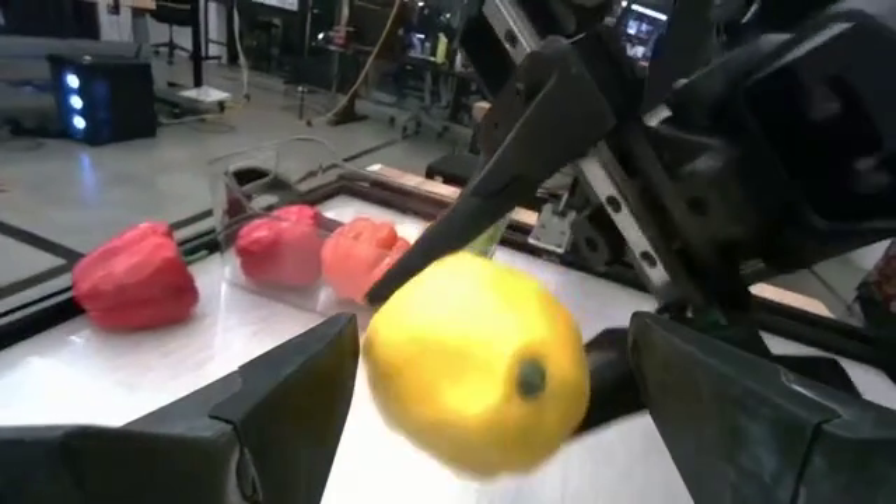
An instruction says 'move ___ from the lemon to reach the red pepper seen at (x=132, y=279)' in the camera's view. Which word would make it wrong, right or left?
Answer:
Right.
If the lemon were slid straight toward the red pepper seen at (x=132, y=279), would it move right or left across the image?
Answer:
Left.
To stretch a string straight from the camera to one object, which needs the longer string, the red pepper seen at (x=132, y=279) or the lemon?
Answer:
The red pepper.
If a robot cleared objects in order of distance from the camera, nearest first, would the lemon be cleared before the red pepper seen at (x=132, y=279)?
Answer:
Yes.
